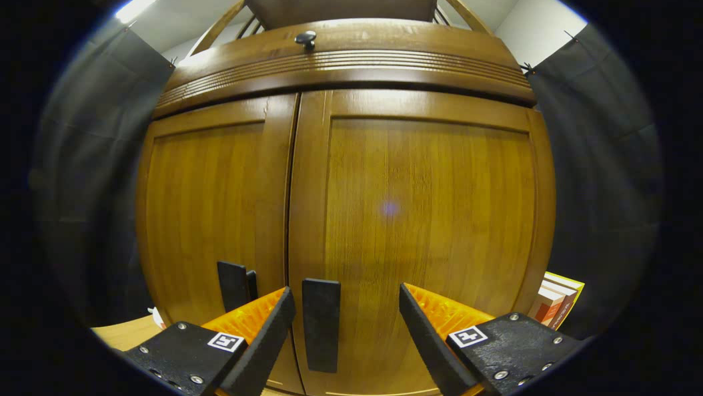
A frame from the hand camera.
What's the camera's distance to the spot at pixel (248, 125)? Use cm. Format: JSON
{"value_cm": 20.0}
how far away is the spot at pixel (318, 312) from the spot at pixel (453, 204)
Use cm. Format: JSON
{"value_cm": 15.4}
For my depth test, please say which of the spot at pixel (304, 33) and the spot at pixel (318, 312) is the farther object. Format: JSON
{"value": "spot at pixel (304, 33)"}
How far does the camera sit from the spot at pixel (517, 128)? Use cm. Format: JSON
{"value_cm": 16.3}
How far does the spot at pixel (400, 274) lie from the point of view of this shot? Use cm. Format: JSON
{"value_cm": 17.3}
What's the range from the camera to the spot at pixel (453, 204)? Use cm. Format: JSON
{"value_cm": 17.0}
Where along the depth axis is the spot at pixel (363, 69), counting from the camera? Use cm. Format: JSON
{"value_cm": 18.8}
